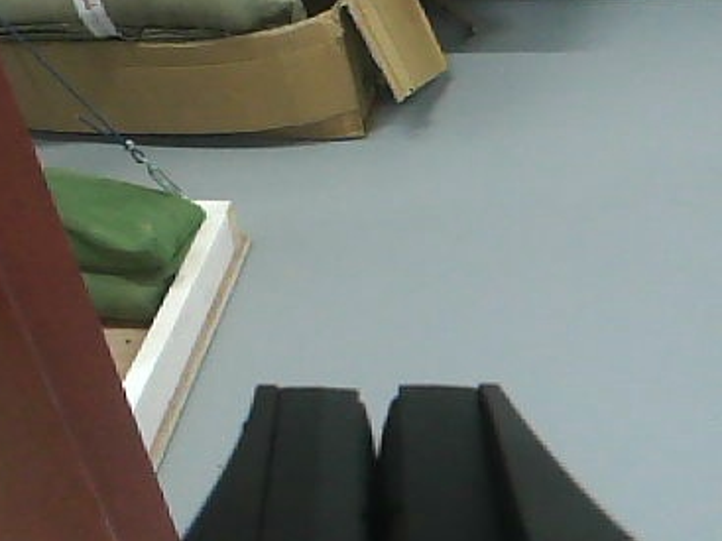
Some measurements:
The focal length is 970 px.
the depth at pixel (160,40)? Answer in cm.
171.0cm
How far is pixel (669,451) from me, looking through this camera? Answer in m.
1.224m
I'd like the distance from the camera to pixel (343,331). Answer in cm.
145.7cm
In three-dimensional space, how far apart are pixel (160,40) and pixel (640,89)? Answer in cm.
91.1cm
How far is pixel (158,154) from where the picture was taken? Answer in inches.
74.6in
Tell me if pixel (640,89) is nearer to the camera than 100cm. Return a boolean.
false
